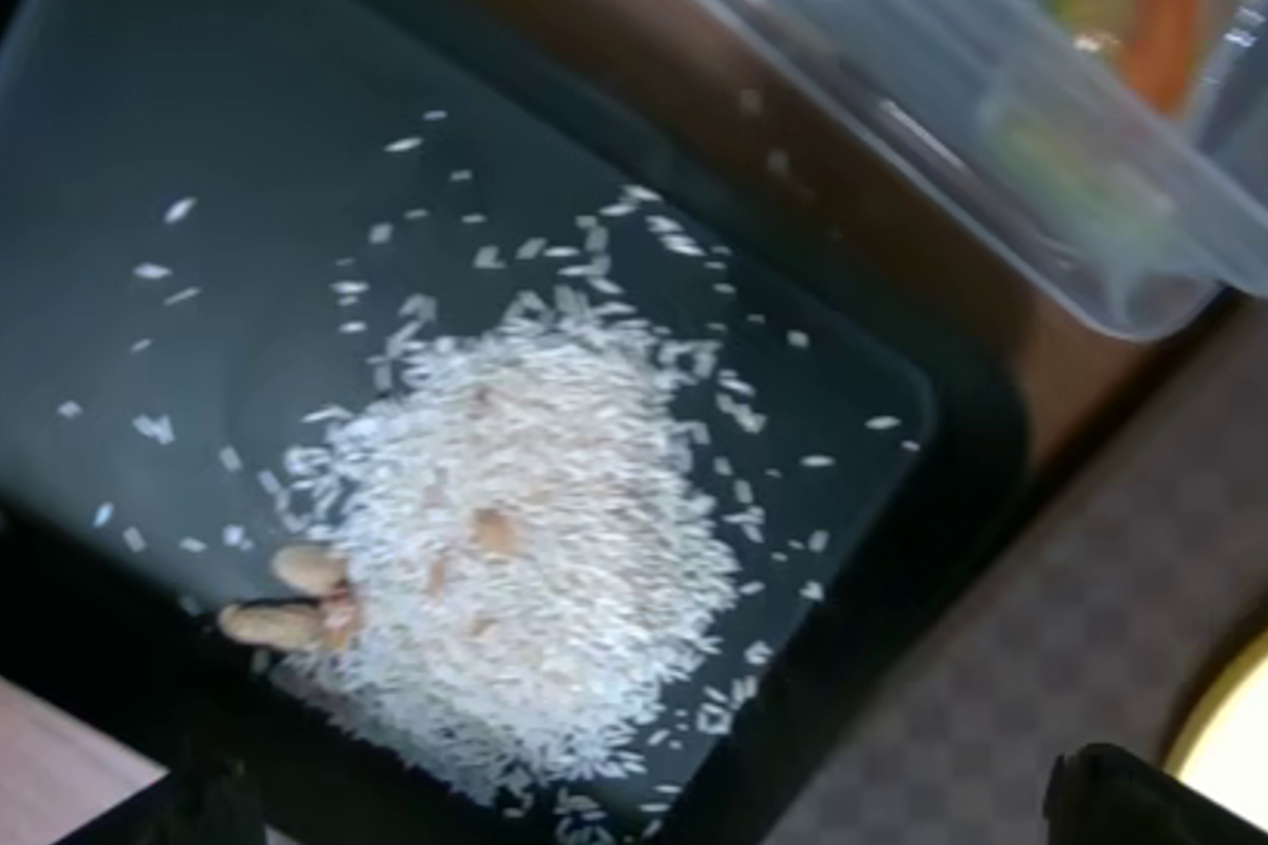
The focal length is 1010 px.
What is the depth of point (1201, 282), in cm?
25.2
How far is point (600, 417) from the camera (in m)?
0.257
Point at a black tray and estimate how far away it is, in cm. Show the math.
Pixel: (205, 66)
Edges: (141, 749), (528, 54)
Size in the image = sqrt((528 - 141)^2 + (749 - 54)^2) = 795 px
Real size: about 19.1 cm
Distance = focal length * real size / size in the image = 1010 * 19.1 / 795 = 24.3 cm
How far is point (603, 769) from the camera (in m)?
0.281
